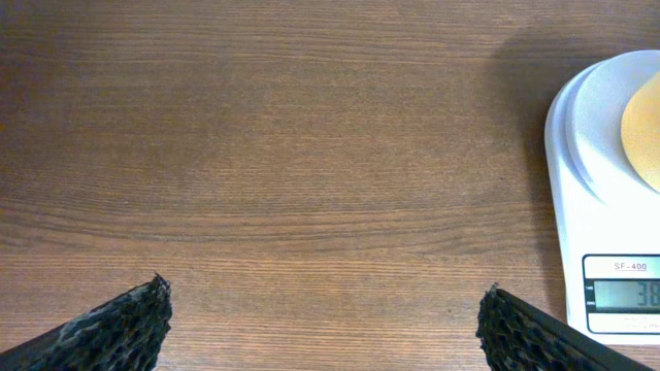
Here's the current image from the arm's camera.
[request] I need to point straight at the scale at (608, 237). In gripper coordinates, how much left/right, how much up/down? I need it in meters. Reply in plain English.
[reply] Move the gripper 0.203 metres right and 0.068 metres down.
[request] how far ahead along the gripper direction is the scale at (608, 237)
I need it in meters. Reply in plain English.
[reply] 0.130 metres along the approach axis.
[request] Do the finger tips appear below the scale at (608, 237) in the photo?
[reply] Yes.
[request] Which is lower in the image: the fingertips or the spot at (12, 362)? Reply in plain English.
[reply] In the image, the spot at (12, 362) appears lower than the fingertips.
